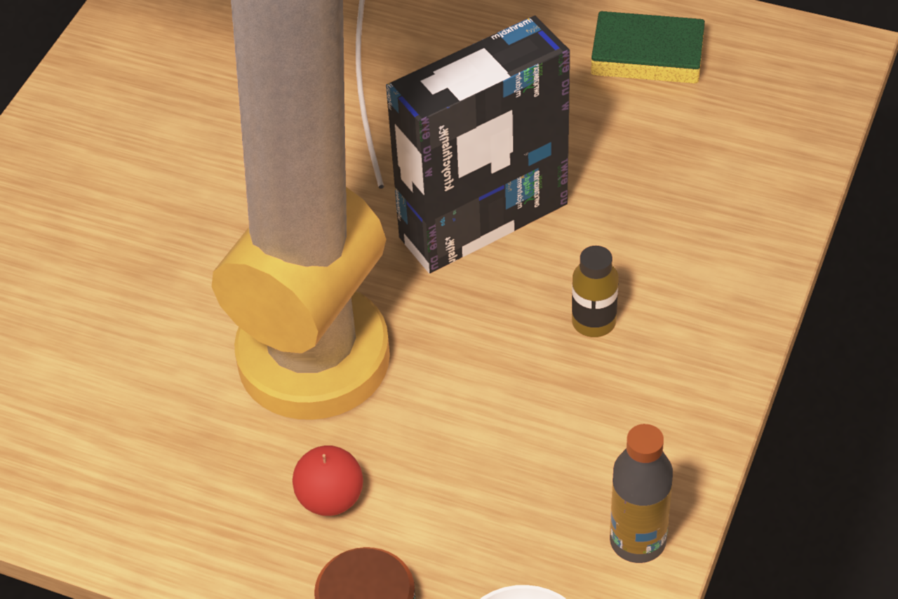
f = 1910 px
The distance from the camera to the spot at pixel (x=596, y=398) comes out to 177 centimeters.
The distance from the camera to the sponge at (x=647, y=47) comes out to 203 centimeters.
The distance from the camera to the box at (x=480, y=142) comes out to 178 centimeters.
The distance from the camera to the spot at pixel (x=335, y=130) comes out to 153 centimeters.
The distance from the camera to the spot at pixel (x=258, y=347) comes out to 178 centimeters.
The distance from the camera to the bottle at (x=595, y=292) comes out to 177 centimeters.
